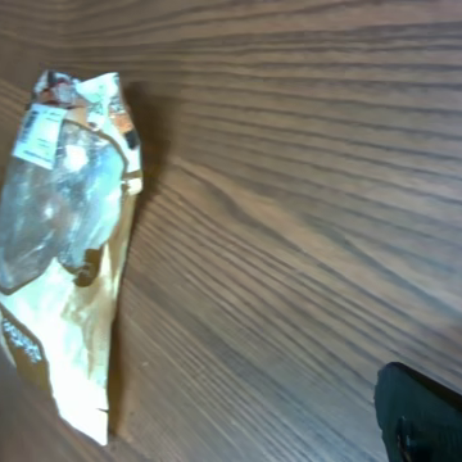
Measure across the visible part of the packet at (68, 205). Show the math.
Actual size ~ 19.7 cm
Edge pixels: (43, 388), (86, 81)
Size in pixels = sqrt((86 - 43)**2 + (388 - 81)**2) = 310 px
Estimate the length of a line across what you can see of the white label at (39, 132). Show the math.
Actual size ~ 3.8 cm
Edge pixels: (32, 162), (46, 106)
Size in pixels = sqrt((46 - 32)**2 + (162 - 106)**2) = 58 px
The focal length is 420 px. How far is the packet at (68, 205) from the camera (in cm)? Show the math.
Depth = focal length * actual size / size in pixels = 420 * 19.7 / 310 = 26.7 cm
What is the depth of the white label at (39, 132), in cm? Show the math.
Depth = focal length * actual size / size in pixels = 420 * 3.8 / 58 = 27.5 cm
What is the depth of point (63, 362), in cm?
25.0
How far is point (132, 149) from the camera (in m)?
0.232
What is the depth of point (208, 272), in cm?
21.4
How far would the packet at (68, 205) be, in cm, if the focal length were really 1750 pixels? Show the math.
Depth = focal length * actual size / size in pixels = 1750 * 19.7 / 310 = 111.2 cm
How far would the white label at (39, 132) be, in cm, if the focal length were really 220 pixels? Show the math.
Depth = focal length * actual size / size in pixels = 220 * 3.8 / 58 = 14.4 cm
